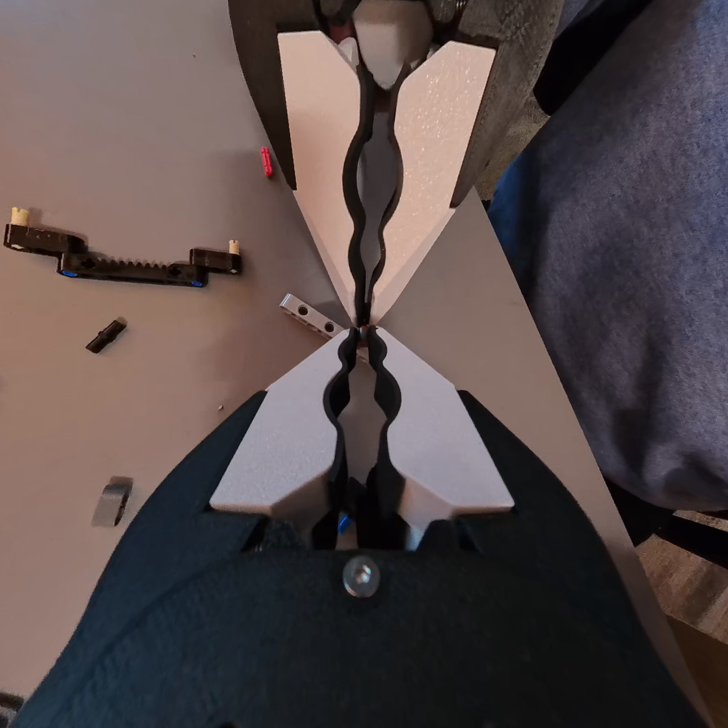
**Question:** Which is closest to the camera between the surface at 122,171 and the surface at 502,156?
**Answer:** the surface at 122,171

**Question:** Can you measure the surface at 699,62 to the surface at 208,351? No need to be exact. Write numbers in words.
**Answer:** twenty-eight centimetres

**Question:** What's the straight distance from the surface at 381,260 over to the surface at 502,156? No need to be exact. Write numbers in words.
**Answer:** one hundred eighteen centimetres

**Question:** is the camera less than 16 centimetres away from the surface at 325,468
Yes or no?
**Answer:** yes

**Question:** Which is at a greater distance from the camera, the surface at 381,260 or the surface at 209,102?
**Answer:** the surface at 209,102

